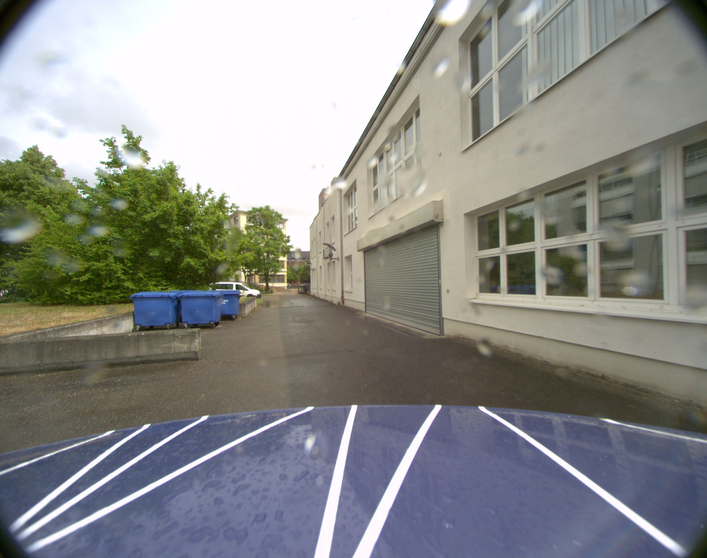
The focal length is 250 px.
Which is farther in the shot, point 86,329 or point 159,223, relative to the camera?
point 159,223

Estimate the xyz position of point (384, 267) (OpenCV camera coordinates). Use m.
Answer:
(1.24, -0.60, 10.50)

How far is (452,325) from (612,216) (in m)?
4.13

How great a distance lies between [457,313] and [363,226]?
788 cm

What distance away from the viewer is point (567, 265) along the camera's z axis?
7.38 meters

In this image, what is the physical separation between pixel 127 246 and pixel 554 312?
15.6 metres

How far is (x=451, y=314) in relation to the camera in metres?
6.46

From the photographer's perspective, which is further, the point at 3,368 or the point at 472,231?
the point at 472,231

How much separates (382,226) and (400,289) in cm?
305

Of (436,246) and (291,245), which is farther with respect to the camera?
(291,245)

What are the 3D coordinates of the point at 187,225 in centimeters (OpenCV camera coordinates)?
(-845, -282, 1251)

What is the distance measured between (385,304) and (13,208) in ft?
97.0

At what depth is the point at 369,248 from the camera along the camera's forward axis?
36.5ft

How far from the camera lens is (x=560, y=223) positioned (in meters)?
5.98

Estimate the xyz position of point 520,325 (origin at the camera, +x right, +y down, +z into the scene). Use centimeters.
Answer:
(307, 81, 461)

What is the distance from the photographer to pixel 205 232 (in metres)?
13.1

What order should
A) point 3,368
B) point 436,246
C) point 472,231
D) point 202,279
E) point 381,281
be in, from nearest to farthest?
1. point 3,368
2. point 472,231
3. point 436,246
4. point 381,281
5. point 202,279

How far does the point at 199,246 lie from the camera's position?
12.8 m

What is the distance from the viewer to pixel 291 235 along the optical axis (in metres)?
44.1

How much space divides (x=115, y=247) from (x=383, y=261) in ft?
38.8

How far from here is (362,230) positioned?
1302 cm

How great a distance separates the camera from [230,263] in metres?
15.5

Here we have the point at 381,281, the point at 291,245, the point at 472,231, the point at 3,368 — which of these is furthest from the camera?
the point at 291,245
